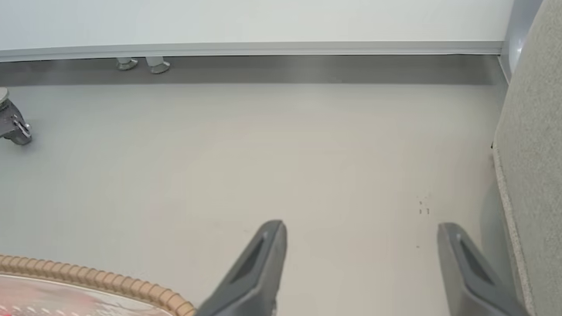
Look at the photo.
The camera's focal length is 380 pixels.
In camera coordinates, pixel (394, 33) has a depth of 53.4 centimetres.
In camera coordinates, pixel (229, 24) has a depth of 58.4 centimetres.
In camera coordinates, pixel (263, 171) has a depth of 50.3 centimetres.
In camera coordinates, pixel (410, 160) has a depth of 47.0 centimetres.
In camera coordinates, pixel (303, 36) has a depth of 57.0 centimetres.
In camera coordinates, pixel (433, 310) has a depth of 32.5 centimetres.
